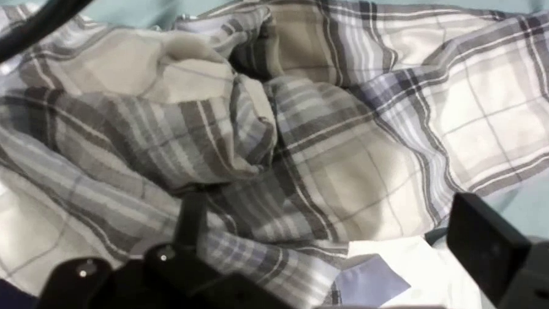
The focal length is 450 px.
### Estimate the camera's range to the surface at (498,293). Reply in plain English.
Looks like 5.3 inches.

### For the log: distance between the surface at (121,208) and the surface at (103,159)? Reply in plain English.
Around 1.0 inches, point to point.

### Which has more distance from the camera: the surface at (114,262) or the surface at (392,72)? Reply in plain English.
That's the surface at (392,72).

### Distance of the surface at (103,159) from the lens? Reply in plain English.
It's 8.1 inches away.

### Is the surface at (121,208) more remote from the camera than the surface at (462,189)?
No.

### How far does the surface at (462,189) sit from the surface at (498,293)? Reply in plain English.
About 10.1 inches, straight-line.

### Looking at this photo, what's the depth of the surface at (297,238)? Reply in plain English.
Approximately 10.0 inches.

